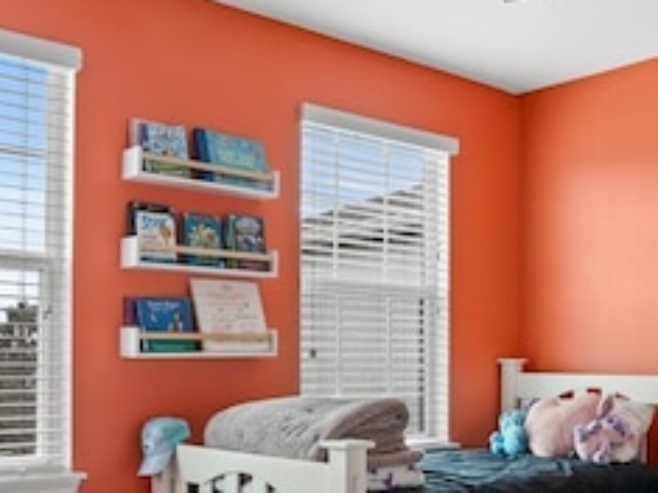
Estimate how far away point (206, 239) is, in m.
3.64
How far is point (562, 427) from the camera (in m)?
4.29
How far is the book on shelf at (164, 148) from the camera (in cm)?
347.7
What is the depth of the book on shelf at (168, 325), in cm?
351.2
